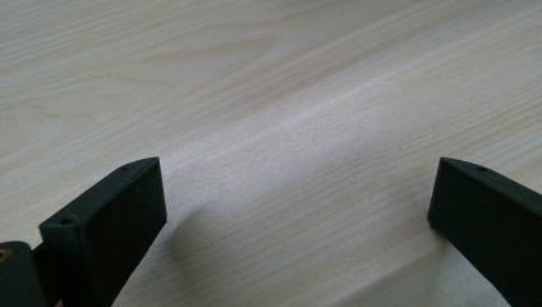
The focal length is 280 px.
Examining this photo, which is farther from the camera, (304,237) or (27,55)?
(27,55)

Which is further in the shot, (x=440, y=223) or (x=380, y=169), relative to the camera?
(x=380, y=169)

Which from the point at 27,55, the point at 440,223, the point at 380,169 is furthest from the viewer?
the point at 27,55

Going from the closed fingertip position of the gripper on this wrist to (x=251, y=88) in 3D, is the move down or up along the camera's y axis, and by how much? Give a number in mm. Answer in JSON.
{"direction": "up", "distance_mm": 47}

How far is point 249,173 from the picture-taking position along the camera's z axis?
14.4cm

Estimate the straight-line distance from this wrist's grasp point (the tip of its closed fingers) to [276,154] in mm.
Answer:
36

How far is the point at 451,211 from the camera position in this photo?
8.9 centimetres

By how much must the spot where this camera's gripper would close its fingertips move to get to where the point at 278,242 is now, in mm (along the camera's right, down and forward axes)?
(-6, 33, 13)

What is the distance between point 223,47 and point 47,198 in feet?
0.45

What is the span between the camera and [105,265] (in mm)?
66

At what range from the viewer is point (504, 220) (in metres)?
0.07

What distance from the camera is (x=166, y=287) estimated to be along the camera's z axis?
121 millimetres

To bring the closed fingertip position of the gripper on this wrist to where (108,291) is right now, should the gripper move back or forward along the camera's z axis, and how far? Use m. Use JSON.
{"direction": "back", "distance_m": 0.047}

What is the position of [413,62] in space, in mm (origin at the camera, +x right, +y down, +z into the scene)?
(89, -58, 173)

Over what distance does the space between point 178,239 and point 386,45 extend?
0.564 feet

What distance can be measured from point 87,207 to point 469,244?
4.13 inches

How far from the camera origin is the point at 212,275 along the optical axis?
12.2cm

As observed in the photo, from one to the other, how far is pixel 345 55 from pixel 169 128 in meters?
0.12

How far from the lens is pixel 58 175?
0.494 ft

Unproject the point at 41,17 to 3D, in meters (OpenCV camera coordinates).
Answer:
(-0.184, -0.109, 0.220)

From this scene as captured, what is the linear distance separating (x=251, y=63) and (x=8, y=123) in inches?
6.11

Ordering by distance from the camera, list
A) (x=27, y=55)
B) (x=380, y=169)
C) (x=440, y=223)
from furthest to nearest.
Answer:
1. (x=27, y=55)
2. (x=380, y=169)
3. (x=440, y=223)

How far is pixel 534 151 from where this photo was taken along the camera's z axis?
13.9 cm

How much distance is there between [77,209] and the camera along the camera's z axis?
0.206 feet

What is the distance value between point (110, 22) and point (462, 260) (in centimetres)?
26.9

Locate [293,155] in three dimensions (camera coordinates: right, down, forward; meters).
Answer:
(0.012, 0.001, 0.147)

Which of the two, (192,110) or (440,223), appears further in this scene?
(192,110)
